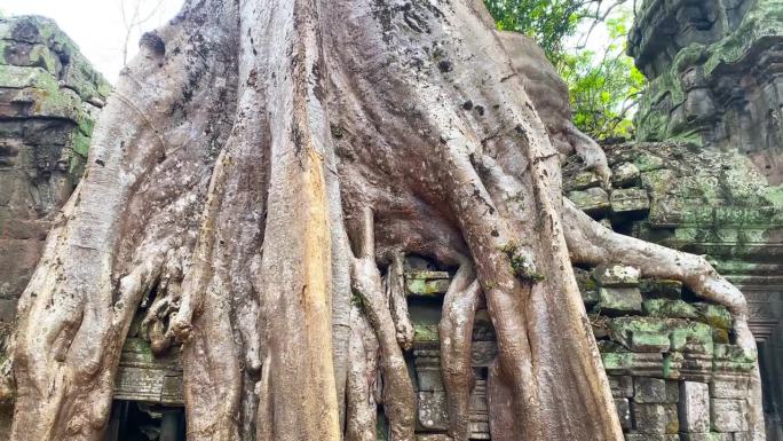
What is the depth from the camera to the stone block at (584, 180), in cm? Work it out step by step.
Opposite edges: (563, 185), (600, 178)
Physical size across the view ≈ 24.1 cm
Apparent size = √((600 − 563)² + (185 − 178)²) = 38 px
Focal length ≈ 610 px
Depth = focal length × physical size ÷ apparent size = 610 × 24.1 ÷ 38 = 386.9 cm
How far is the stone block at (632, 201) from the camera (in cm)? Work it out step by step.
Opposite edges: (610, 202), (649, 198)
Physical size across the view ≈ 24.4 cm
Apparent size = √((649 − 610)² + (202 − 198)²) = 39 px
Depth = focal length × physical size ÷ apparent size = 610 × 24.4 ÷ 39 = 381.6 cm
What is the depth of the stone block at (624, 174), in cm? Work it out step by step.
Opposite edges: (612, 174), (640, 174)
Physical size across the view ≈ 17.9 cm
Apparent size = 640 − 612 = 28 px
Depth = focal length × physical size ÷ apparent size = 610 × 17.9 ÷ 28 = 390.0 cm
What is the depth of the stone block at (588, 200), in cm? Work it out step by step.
Opposite edges: (567, 192), (604, 216)
Physical size across the view ≈ 26.9 cm
Apparent size = √((604 − 567)² + (216 − 192)²) = 44 px
Depth = focal length × physical size ÷ apparent size = 610 × 26.9 ÷ 44 = 372.9 cm
